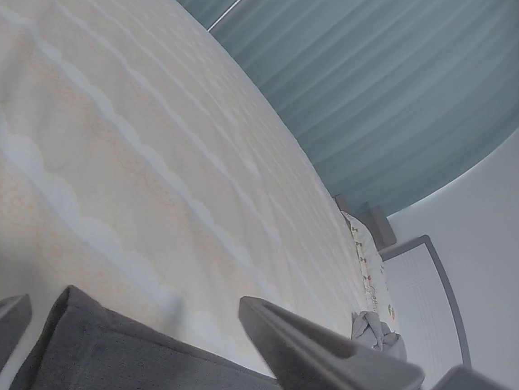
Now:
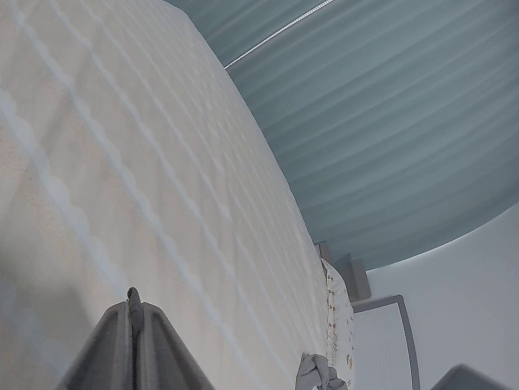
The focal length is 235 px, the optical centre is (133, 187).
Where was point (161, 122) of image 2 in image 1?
[155, 70]
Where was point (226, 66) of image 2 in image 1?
[209, 29]
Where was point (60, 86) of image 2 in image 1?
[15, 29]
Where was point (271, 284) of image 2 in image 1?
[312, 244]
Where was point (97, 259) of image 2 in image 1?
[104, 249]
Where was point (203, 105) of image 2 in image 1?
[196, 58]
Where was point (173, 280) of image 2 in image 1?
[217, 259]
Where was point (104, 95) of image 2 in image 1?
[78, 39]
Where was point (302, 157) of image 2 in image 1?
[302, 111]
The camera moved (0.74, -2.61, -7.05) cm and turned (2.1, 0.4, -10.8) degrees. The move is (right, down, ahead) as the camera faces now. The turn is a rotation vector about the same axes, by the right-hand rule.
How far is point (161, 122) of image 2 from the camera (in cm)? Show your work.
Match in image 1: (155, 70)
Lens distortion: too large to triangulate
Depth: about 33.0 cm
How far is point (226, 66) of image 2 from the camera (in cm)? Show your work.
Match in image 1: (209, 29)
Lens distortion: too large to triangulate
Depth: about 119.2 cm
